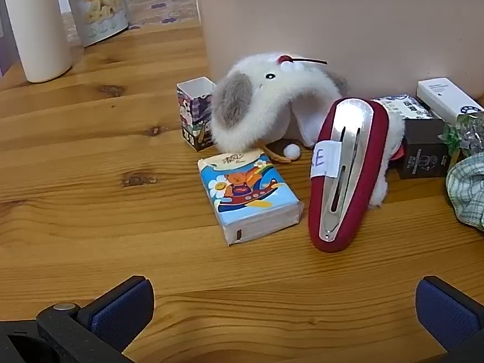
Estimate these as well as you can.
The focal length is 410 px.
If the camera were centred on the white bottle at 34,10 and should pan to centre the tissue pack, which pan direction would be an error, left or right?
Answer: left
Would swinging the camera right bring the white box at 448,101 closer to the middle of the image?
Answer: yes
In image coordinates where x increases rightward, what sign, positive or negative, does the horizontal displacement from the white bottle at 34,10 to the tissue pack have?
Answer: positive
